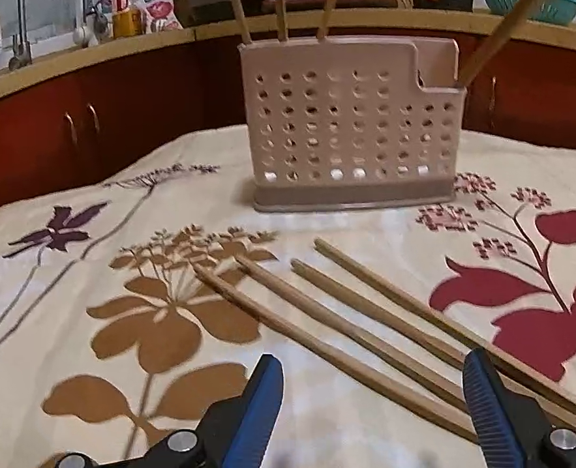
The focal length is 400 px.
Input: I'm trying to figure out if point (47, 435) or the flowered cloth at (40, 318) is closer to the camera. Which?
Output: That would be point (47, 435).
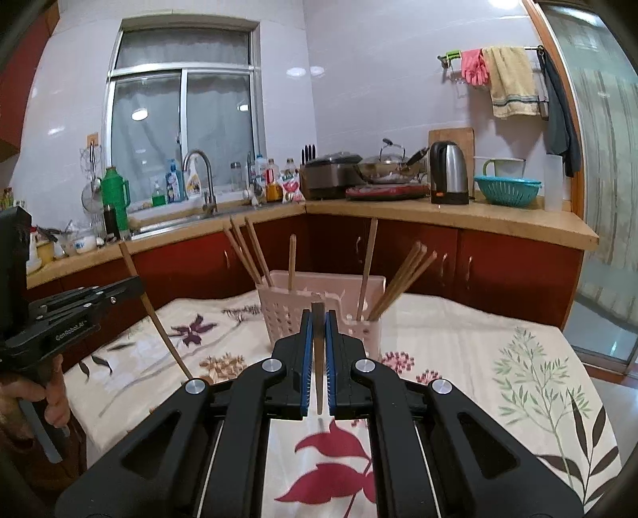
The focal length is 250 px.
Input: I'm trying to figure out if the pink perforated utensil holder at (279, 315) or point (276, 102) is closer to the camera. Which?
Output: That would be the pink perforated utensil holder at (279, 315).
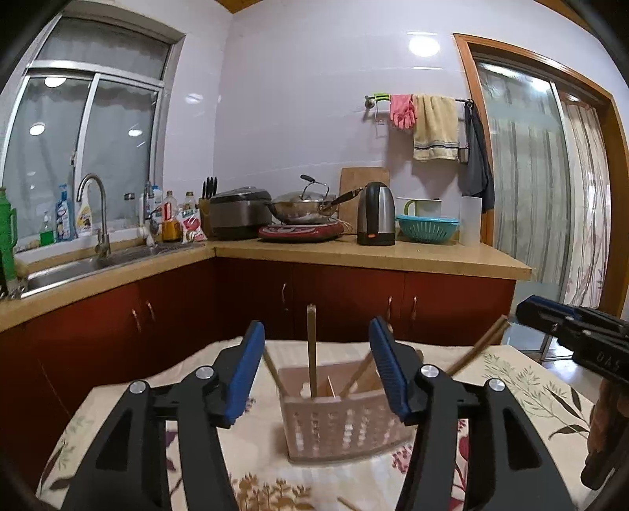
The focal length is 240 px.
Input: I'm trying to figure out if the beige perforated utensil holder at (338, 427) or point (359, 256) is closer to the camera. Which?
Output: That would be the beige perforated utensil holder at (338, 427).
